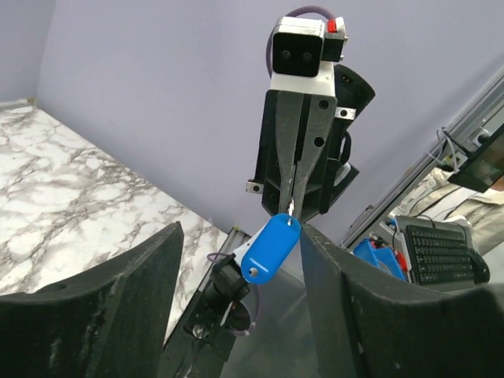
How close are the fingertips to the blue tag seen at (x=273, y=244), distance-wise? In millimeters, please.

48 millimeters

